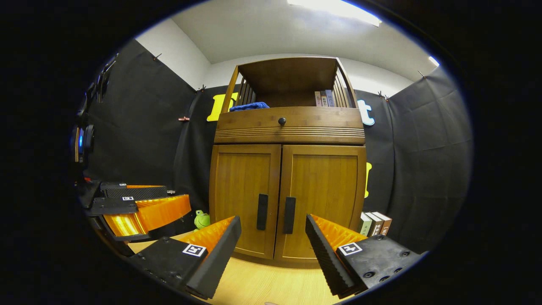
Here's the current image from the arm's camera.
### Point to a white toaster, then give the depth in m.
No white toaster in view, so I can't say.

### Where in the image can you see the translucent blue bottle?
I'd need a view that shows the translucent blue bottle, and this one doesn't.

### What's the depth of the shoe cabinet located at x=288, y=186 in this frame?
Approximately 0.408 meters.

